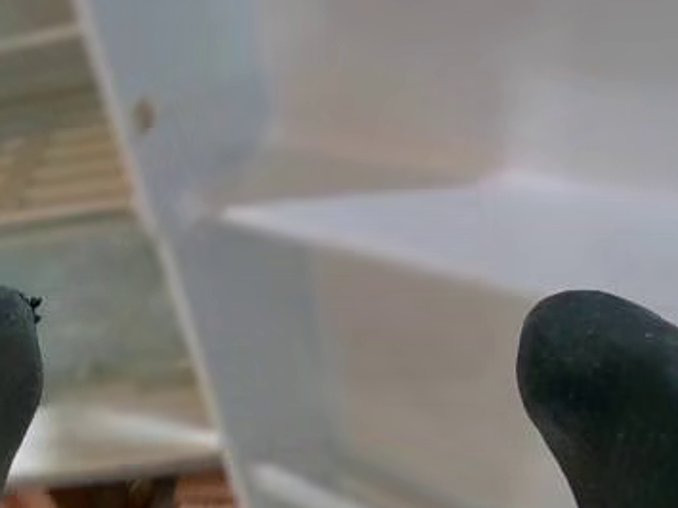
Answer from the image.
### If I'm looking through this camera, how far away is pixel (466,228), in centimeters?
about 36.7 centimeters

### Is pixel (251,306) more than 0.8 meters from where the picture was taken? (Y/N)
N

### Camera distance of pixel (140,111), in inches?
about 15.0 inches

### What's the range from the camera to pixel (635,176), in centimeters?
about 35.5 centimeters

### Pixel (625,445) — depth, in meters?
about 0.085 meters

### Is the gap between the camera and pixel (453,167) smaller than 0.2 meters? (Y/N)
N

